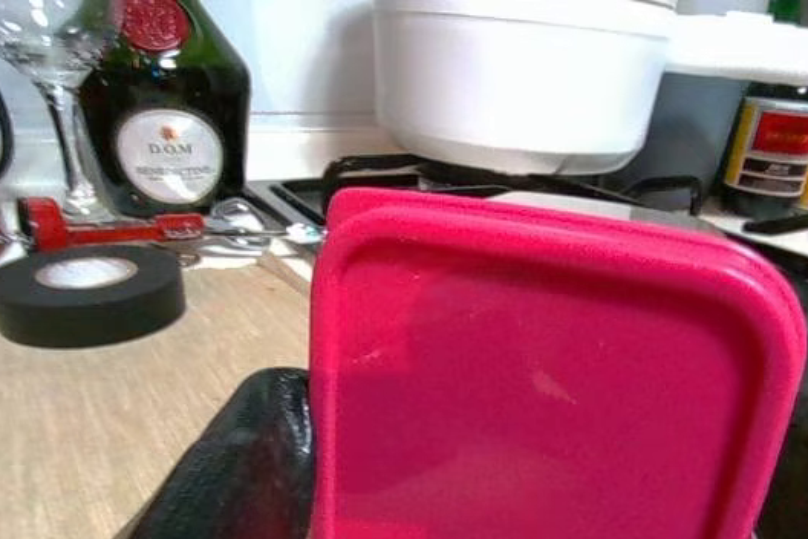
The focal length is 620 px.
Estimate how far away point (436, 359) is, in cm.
8.3
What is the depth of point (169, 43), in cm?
33.4
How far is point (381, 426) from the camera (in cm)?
8.7
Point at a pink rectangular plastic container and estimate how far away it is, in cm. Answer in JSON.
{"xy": [553, 394], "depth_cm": 8.0}
